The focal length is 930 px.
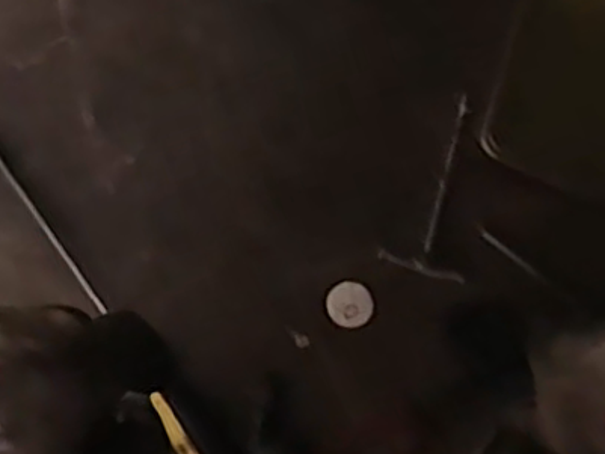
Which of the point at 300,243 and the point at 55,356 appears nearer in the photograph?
the point at 55,356

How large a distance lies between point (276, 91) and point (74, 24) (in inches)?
7.33

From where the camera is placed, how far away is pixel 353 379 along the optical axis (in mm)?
757

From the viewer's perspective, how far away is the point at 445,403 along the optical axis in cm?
75.2

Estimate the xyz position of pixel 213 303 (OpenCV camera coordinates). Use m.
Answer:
(-0.073, 0.062, 0.756)

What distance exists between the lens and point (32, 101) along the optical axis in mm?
766

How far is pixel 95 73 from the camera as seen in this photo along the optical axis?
0.784m

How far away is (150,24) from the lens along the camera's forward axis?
0.805 meters

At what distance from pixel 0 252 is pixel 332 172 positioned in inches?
11.02

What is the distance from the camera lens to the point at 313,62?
79.9cm

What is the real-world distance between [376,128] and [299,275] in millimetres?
136

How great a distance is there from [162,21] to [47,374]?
594mm

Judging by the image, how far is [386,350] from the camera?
30.00 inches

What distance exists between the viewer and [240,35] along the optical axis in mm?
809

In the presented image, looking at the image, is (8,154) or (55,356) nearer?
(55,356)

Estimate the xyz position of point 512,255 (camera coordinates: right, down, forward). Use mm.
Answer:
(164, 22, 787)

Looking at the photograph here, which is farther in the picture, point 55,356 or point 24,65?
point 24,65

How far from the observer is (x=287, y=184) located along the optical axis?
778mm

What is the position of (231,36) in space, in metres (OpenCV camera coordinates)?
(-0.062, -0.166, 0.808)

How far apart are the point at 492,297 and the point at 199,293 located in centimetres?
22.9

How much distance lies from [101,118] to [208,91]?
0.312 feet
